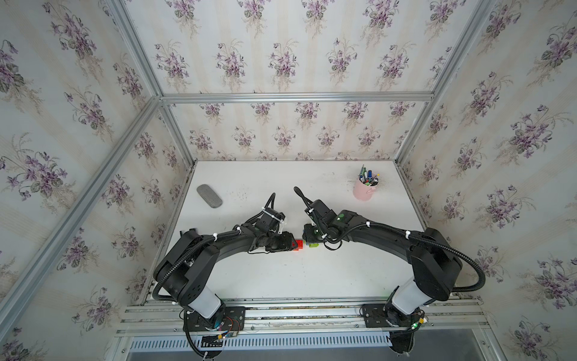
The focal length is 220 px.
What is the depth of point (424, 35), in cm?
81.5
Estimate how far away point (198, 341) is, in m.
0.70
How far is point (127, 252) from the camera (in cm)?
78.5
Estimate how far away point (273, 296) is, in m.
0.79
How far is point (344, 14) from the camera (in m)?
0.78
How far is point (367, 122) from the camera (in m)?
1.09
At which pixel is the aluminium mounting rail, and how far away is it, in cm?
(264, 315), 75.7 cm
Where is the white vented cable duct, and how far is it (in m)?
(320, 340), 0.707 m
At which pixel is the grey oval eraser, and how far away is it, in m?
(208, 194), 1.040 m
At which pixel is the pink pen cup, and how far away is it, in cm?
(364, 186), 97.9 cm
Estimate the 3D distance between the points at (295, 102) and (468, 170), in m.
0.75
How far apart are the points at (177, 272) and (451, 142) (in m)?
1.09
